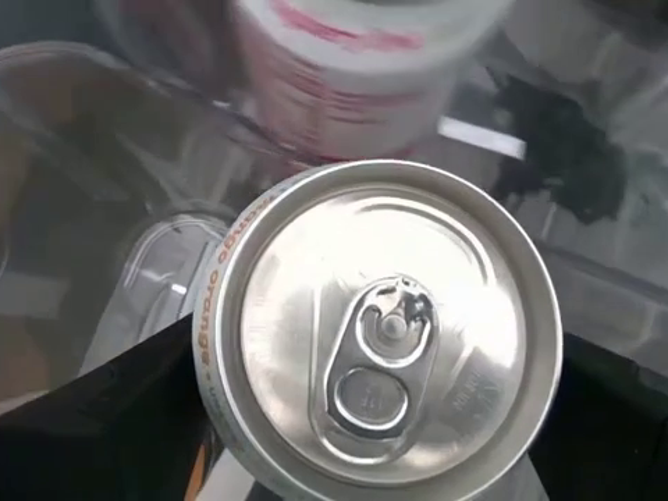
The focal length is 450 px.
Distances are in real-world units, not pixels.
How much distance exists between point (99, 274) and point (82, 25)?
0.11 m

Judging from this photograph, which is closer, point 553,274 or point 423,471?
point 423,471

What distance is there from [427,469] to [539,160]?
169mm

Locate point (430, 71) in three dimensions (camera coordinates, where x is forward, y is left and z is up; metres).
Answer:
(0.088, -0.019, 0.035)

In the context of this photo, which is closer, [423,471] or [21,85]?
[423,471]

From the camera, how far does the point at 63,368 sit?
17.7cm

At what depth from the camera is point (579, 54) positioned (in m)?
0.21

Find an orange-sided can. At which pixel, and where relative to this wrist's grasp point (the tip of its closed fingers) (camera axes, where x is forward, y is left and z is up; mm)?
(379, 327), offset (-39, 0, 8)

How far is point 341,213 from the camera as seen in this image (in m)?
0.07

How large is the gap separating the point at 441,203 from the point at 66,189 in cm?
17.3

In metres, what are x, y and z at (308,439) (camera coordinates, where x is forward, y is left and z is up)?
(0.067, 0.004, -0.028)

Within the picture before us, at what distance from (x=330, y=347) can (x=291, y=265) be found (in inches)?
0.56

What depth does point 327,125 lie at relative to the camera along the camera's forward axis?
0.11 meters

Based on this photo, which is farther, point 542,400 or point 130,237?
point 130,237

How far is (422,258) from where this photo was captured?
7.5cm

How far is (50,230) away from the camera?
18.4cm

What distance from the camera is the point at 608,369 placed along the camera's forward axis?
0.07m

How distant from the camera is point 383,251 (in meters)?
0.07
